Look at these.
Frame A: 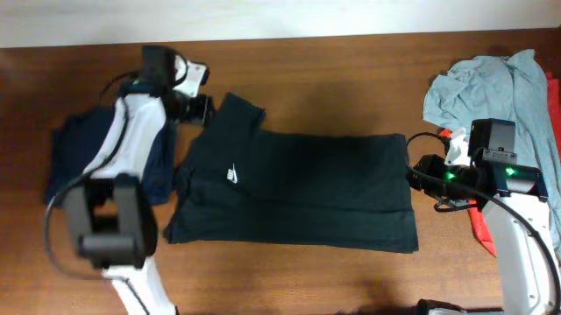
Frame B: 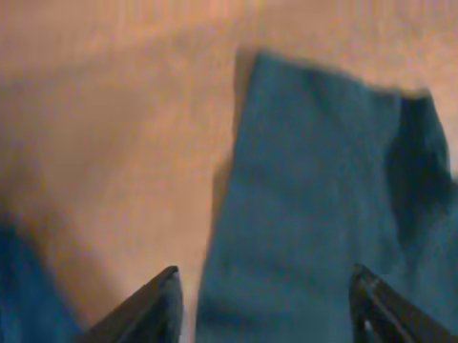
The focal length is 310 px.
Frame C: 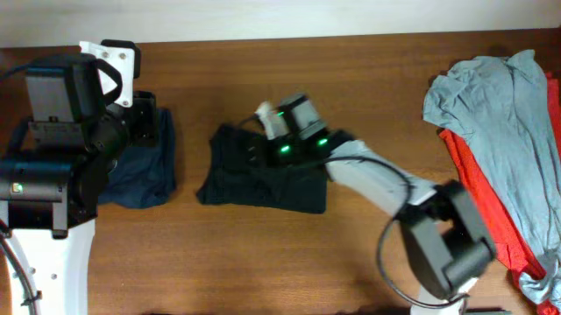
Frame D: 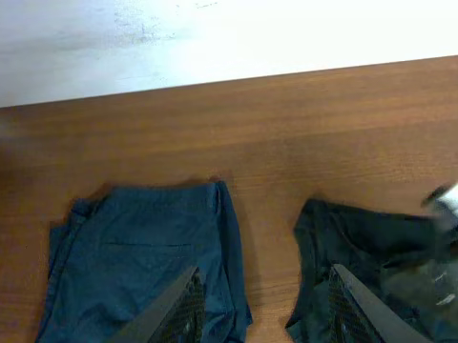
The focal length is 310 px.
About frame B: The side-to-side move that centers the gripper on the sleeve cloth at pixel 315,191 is 1.2 in right.
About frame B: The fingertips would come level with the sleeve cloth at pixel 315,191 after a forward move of 3.9 in.
